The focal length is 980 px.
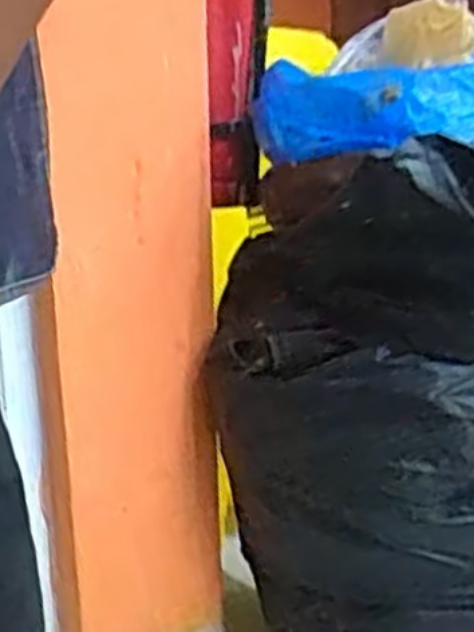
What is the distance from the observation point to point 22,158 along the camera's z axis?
518 mm

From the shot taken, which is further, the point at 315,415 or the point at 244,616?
the point at 244,616

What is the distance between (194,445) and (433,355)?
24.3cm

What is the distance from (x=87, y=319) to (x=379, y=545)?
11.94 inches

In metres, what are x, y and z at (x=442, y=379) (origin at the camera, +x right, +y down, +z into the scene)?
(0.147, 0.047, 0.718)

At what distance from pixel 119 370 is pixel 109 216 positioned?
127 mm

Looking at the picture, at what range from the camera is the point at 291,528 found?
84.5cm

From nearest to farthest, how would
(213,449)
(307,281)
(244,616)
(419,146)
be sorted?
(419,146) → (307,281) → (213,449) → (244,616)

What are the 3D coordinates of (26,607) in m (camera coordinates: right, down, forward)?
(-0.111, 0.154, 0.496)

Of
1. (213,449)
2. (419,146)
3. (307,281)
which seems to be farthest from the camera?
(213,449)

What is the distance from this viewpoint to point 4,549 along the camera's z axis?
1.598 feet

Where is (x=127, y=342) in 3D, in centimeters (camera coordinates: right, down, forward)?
(-9.2, 2.2, 81.6)

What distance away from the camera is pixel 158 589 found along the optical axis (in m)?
0.860

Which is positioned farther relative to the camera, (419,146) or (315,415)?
(315,415)

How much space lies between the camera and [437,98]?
0.705 meters

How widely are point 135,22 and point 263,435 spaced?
0.355m

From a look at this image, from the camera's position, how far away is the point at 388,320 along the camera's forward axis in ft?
2.411

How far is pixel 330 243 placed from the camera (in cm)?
75.2

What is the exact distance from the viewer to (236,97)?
3.050 feet

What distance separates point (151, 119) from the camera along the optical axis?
0.809m

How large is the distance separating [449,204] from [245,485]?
330 millimetres

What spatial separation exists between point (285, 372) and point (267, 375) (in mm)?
21
